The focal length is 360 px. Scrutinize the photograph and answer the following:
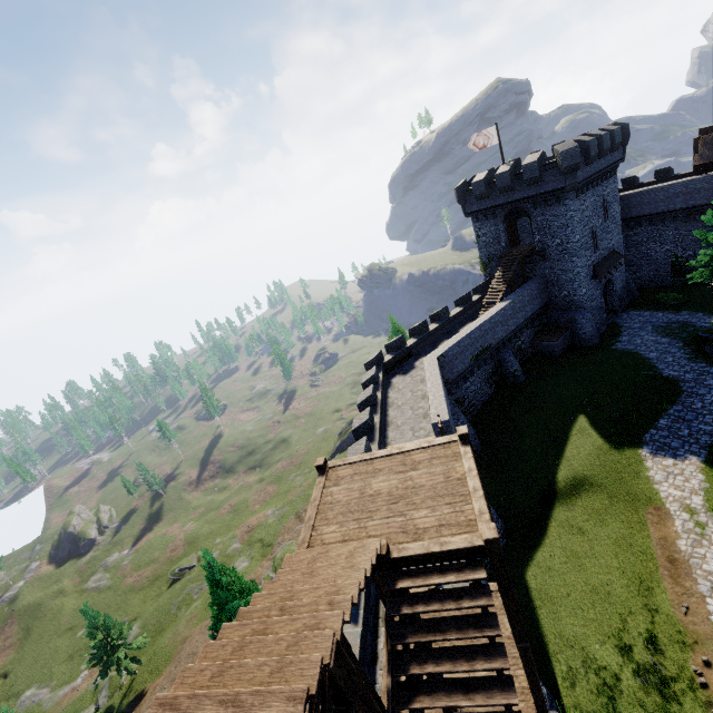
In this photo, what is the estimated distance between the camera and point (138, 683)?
120 feet

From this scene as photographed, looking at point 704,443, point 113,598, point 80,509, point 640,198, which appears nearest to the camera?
point 704,443

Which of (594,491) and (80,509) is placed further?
(80,509)

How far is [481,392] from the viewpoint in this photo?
1218 inches

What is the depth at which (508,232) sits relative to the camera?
35344 mm

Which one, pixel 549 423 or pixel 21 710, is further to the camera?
pixel 21 710

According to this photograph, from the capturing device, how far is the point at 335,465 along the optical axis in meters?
9.70

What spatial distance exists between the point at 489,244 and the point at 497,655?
3752 centimetres

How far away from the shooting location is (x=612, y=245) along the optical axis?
35.1 m

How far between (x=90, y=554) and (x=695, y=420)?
3621 inches

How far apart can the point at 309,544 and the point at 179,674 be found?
368 centimetres

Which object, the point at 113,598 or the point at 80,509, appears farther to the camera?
the point at 80,509

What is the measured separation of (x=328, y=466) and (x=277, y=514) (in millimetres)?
51135

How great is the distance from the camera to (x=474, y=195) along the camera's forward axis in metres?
34.8

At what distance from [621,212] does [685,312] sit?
1338cm

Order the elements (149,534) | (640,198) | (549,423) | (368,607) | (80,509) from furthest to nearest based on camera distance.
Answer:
1. (80,509)
2. (149,534)
3. (640,198)
4. (549,423)
5. (368,607)

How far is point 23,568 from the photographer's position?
234 feet

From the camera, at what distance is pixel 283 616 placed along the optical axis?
15.5 feet

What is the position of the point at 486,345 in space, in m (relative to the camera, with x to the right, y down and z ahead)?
(10.86, -0.89, 29.83)

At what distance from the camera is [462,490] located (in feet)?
24.6

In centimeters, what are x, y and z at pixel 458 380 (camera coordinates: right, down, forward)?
(810, 190, 2833)

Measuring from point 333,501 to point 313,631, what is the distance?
13.5 ft

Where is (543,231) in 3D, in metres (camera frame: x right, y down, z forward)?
(17.01, -11.43, 32.50)
